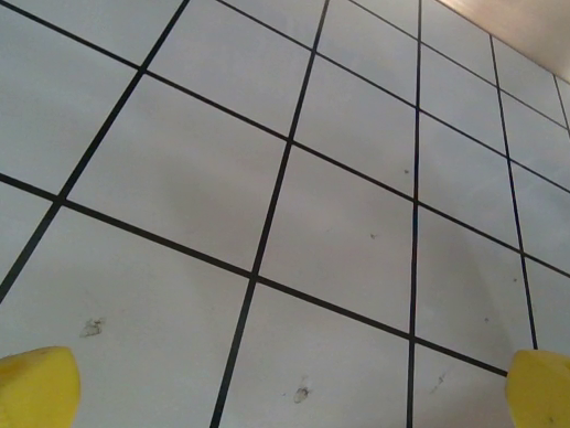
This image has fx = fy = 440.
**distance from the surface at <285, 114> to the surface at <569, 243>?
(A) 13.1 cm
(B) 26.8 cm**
B

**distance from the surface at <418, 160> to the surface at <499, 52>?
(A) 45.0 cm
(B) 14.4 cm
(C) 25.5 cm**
C

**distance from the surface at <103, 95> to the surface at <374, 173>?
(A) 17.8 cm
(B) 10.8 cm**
A

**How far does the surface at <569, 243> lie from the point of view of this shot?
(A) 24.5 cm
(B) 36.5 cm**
B

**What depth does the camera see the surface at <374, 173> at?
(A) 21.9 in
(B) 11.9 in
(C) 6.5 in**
B

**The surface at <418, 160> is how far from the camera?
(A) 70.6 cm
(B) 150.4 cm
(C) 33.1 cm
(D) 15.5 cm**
C

